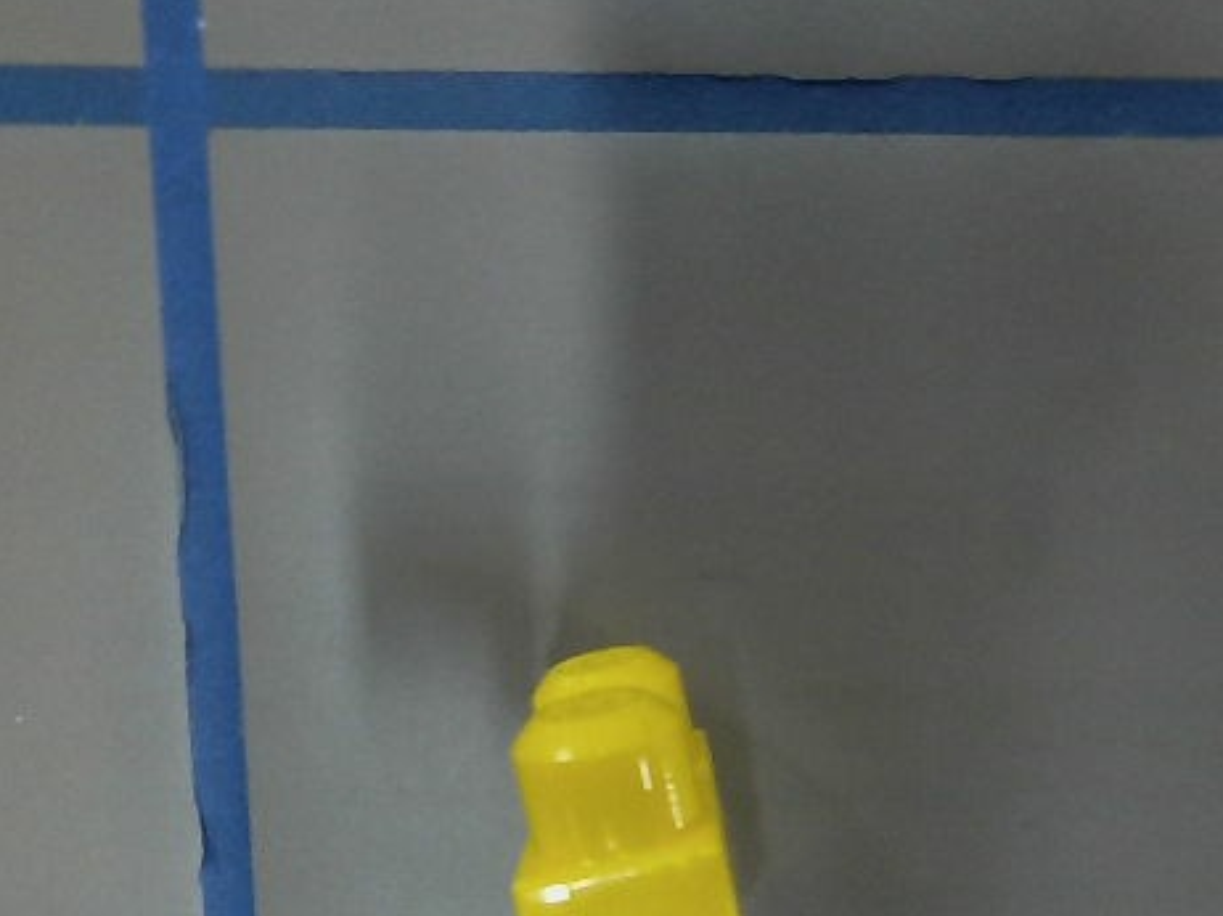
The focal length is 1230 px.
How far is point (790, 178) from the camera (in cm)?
21.2
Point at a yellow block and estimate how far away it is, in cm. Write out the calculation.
Pixel: (623, 882)
Opposite edges: (514, 899), (727, 859)
Apparent size = sqrt((727 - 514)**2 + (899 - 859)**2) = 217 px
Actual size ~ 3.1 cm
Distance = focal length * actual size / apparent size = 1230 * 3.1 / 217 = 17.6 cm
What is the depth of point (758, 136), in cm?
21.1
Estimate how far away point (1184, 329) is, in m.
0.22
